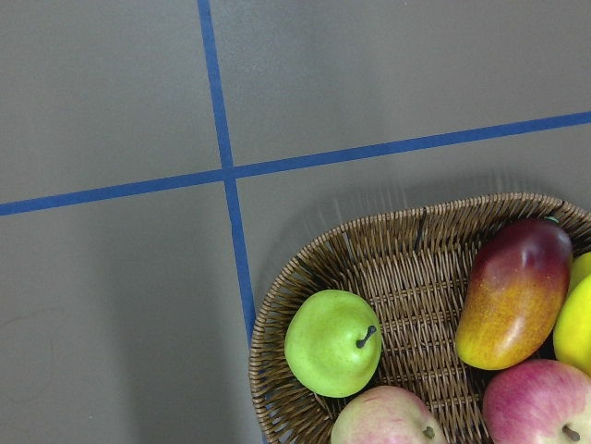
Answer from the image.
How far into the scene is the green pear at x=331, y=342, counting from the camera? No need to be exact. Spell it out.
Answer: Two hundred seventy-seven millimetres.
camera to the wicker basket at x=305, y=269 distance pls
No need to be exact. Spell it out.
Answer: Three hundred thirty-one millimetres.
Depth of the spot at pixel x=26, y=152 from the viewer? No need to be exact. Spell it out.
Answer: Three hundred sixty-four millimetres.
does the spot at pixel x=477, y=336 sit closer to the lens than the spot at pixel x=411, y=141 does
Reply YES or NO.
Answer: YES.
The spot at pixel x=193, y=123 closer than 300 millimetres to the lens? Reply YES or NO.
Answer: NO.
Tell me the distance between the camera and the spot at pixel x=370, y=136. No need to be exact. Spell it out.
Answer: Three hundred sixty-seven millimetres.
what is distance of the spot at pixel x=87, y=108 to the camera
No need to be exact. Spell it out.
Answer: Three hundred sixty-six millimetres.
